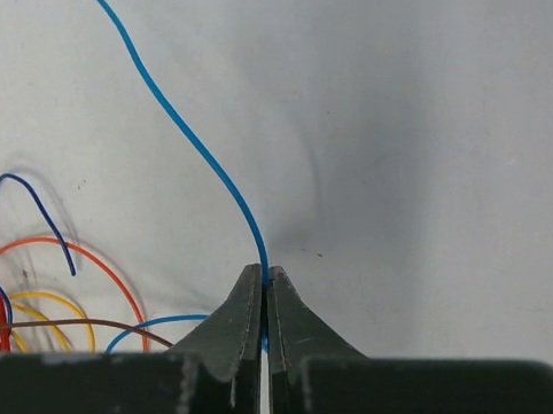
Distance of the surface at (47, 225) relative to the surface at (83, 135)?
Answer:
4.7 centimetres
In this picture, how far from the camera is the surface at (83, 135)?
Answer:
18.2 centimetres
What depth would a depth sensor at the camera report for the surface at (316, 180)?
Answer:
15.1 centimetres
